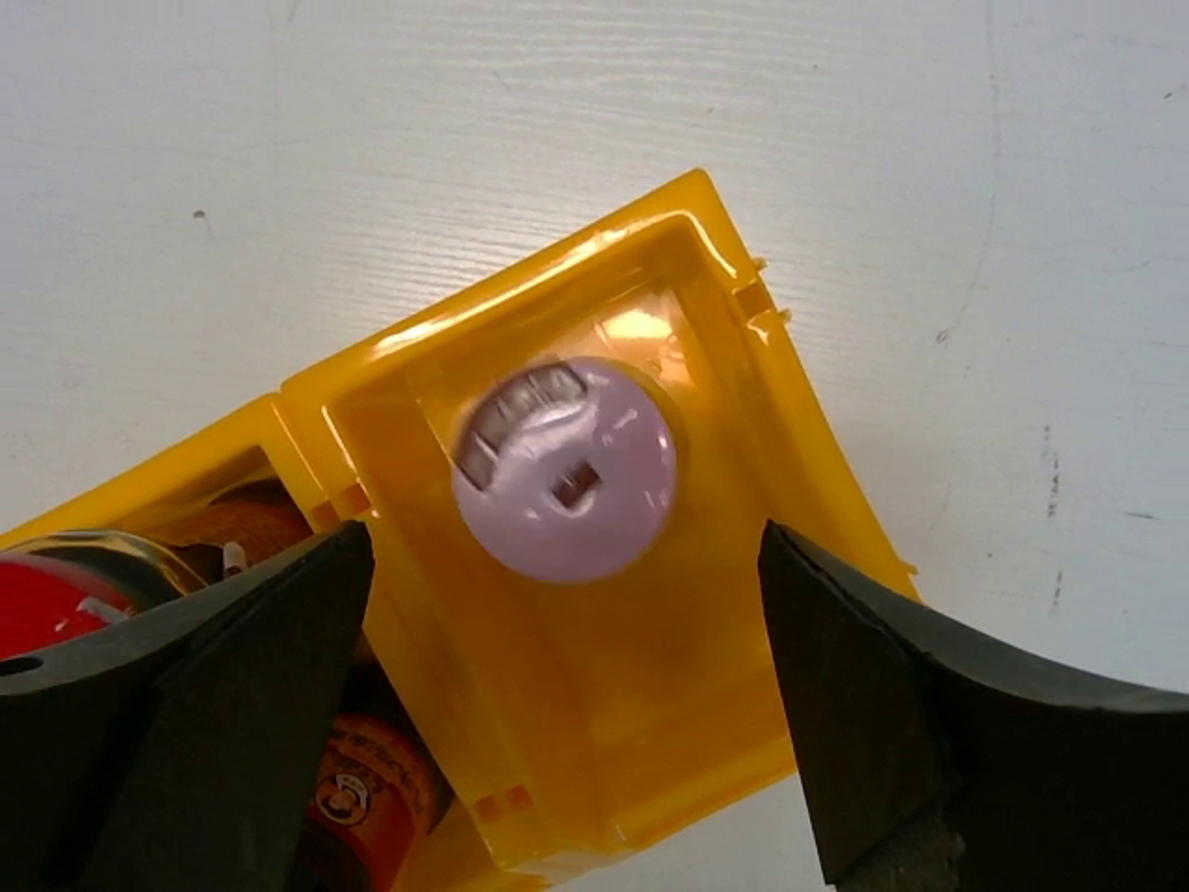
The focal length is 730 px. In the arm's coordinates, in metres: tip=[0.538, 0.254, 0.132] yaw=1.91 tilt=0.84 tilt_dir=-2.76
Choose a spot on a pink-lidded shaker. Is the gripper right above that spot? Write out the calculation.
Pink-lidded shaker: at (563, 469)
Where the gripper would land: (564, 537)
Error right in the picture ≈ 0.000 m
Error up in the picture ≈ 0.014 m
Picture right, in the arm's axes = (cos(yaw), sin(yaw)) = (cos(1.91), sin(1.91)) = (-0.333, 0.943)
Picture up, in the arm's axes = (-sin(yaw), cos(yaw)) = (-0.943, -0.333)
Move = error right × picture right + error up × picture up = 0.000 × (-0.333, 0.943) + 0.014 × (-0.943, -0.333) = (-0.013, -0.005) m
New position = tip + move = (0.538, 0.254) + (-0.013, -0.005) = (0.525, 0.249) m
Length of the move = √((-0.013)² + (-0.005)²) = 0.014 m
Lined up (within 0.02 m)? 0.014 < 0.02, so yes
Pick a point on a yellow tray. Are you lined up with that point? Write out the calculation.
Yellow tray: at (614, 744)
Where the gripper would land: (564, 537)
Error right in the picture ≈ 0.009 m
Error up in the picture ≈ -0.093 m
Picture right, in the arm's axes = (cos(yaw), sin(yaw)) = (cos(1.91), sin(1.91)) = (-0.333, 0.943)
Picture up, in the arm's axes = (-sin(yaw), cos(yaw)) = (-0.943, -0.333)
Move = error right × picture right + error up × picture up = 0.009 × (-0.333, 0.943) + (-0.093) × (-0.943, -0.333) = (0.085, 0.039) m
New position = tip + move = (0.538, 0.254) + (0.085, 0.039) = (0.623, 0.293) m
Length of the move = √(0.085² + 0.039²) = 0.094 m
Lined up (within 0.02 m)? 0.094 ≥ 0.02, so no
